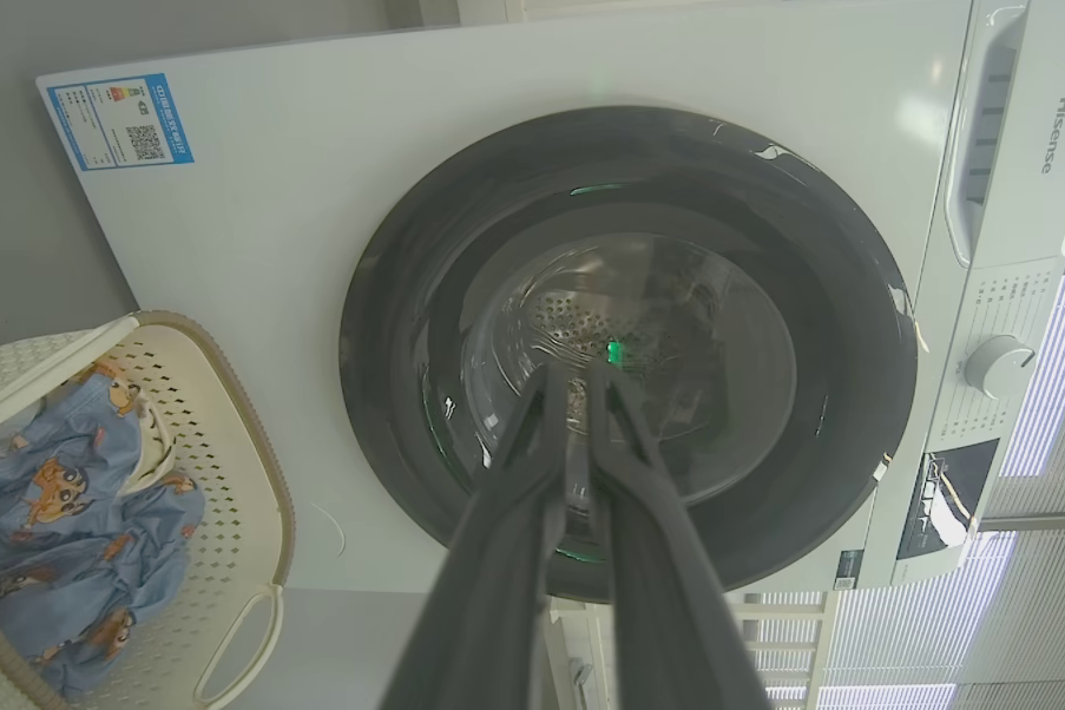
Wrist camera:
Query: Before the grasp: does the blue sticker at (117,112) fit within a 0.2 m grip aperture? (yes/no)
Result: yes
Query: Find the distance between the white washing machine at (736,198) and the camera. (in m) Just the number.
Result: 0.427
